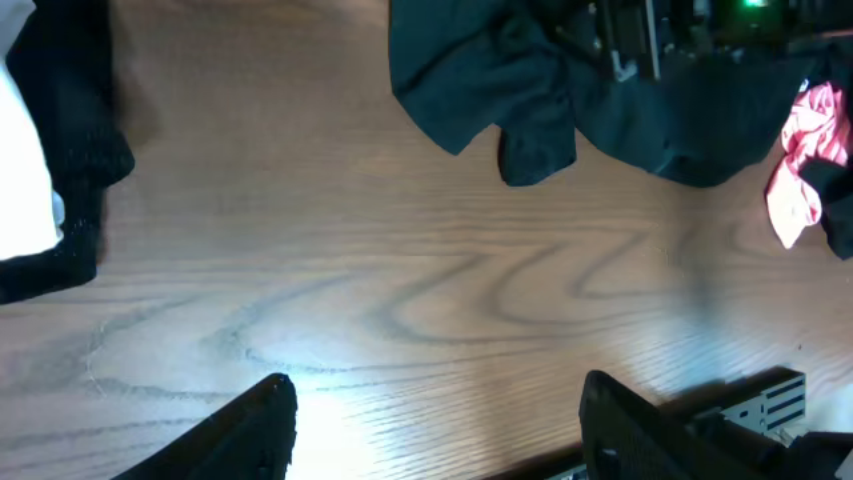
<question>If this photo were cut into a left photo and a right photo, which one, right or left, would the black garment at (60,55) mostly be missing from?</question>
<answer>Right.</answer>
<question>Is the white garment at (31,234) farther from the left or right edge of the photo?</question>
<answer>Right.</answer>
